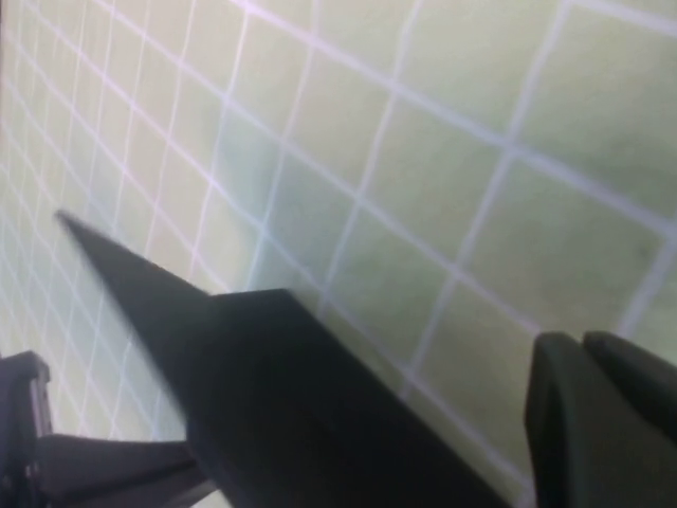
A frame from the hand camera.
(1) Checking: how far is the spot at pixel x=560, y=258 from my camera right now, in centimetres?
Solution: about 17.5 cm
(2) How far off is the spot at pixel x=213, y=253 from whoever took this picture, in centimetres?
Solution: about 33.3 cm
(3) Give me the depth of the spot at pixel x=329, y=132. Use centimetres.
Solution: about 25.5 cm
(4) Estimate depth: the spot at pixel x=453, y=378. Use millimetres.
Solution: about 207 mm
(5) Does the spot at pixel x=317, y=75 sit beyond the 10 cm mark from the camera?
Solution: yes
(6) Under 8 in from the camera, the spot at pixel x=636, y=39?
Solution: yes
